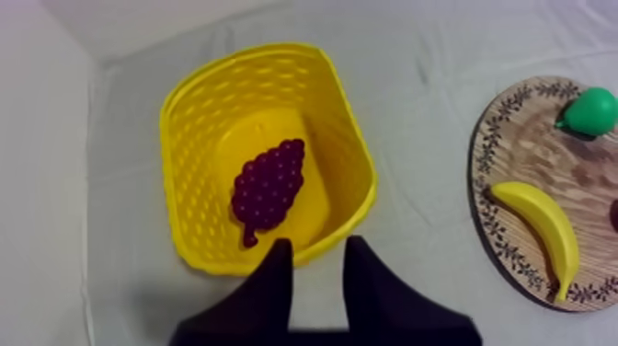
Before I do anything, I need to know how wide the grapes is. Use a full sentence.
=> The breadth of the grapes is about 68 millimetres.
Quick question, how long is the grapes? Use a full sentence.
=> Tip to tip, the grapes measure about 117 millimetres.
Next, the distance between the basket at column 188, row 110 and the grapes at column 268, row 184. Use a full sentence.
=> Taking depth into account, the basket and the grapes are 130 millimetres apart.
